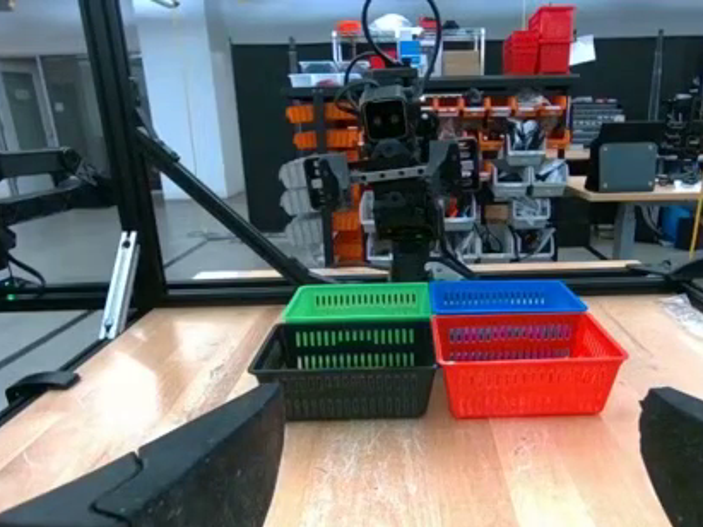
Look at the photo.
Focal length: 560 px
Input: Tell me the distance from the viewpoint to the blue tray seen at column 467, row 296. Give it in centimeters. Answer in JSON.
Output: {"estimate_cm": 60.7}
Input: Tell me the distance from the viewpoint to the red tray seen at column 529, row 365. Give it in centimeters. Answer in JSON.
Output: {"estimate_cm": 43.0}
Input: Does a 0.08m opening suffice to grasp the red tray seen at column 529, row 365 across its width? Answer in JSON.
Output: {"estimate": false}
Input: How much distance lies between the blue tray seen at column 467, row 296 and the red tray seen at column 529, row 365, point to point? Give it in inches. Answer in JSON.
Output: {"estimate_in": 7.4}
